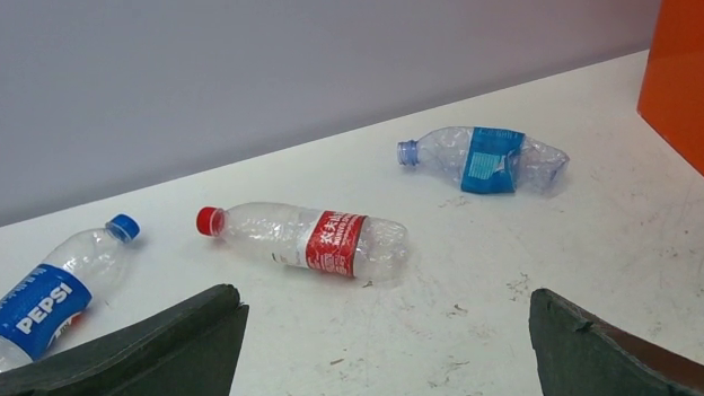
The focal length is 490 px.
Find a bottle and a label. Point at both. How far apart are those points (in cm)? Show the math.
Bottle: pixel (6, 341), depth ≈ 42.1 cm
Label: pixel (45, 301), depth ≈ 44.6 cm
Gap across the image ≈ 3.5 cm
Depth gap = 44.6 − 42.1 = 2.5 cm
Total distance = √(gap across the image² + depth gap²) = √(3.5² + 2.5²) = 4.3 cm
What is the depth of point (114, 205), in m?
0.614
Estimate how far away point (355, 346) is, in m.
0.450
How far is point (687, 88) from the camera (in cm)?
58.2
